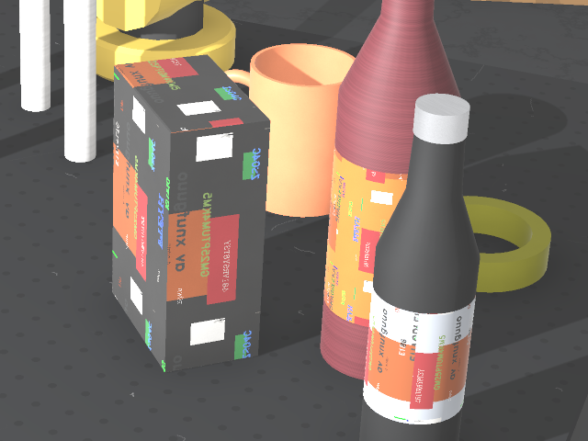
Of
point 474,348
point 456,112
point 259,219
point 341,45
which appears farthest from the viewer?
point 341,45

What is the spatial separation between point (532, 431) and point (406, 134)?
0.671 feet

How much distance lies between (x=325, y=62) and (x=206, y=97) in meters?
0.28

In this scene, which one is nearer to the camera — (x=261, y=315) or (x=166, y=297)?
(x=166, y=297)

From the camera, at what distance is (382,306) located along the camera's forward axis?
1026mm

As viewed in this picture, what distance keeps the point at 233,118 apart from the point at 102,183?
31.4 cm

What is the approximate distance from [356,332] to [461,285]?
0.15m

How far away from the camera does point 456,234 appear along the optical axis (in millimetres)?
1003

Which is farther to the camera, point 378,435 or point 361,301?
point 361,301

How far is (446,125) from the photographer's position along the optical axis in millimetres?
975

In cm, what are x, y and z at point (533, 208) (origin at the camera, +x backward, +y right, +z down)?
(-139.2, 18.6, -1.0)

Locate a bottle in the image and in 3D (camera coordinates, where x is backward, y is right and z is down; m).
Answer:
[424,289], at (-1.006, 0.073, 0.039)

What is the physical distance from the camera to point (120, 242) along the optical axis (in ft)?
3.95

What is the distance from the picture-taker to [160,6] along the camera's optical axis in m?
1.51

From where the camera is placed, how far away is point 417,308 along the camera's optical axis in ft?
3.32

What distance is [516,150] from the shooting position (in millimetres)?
1485

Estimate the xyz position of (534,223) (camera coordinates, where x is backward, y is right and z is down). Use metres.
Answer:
(-1.317, 0.176, 0.002)

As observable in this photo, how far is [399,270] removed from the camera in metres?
1.01
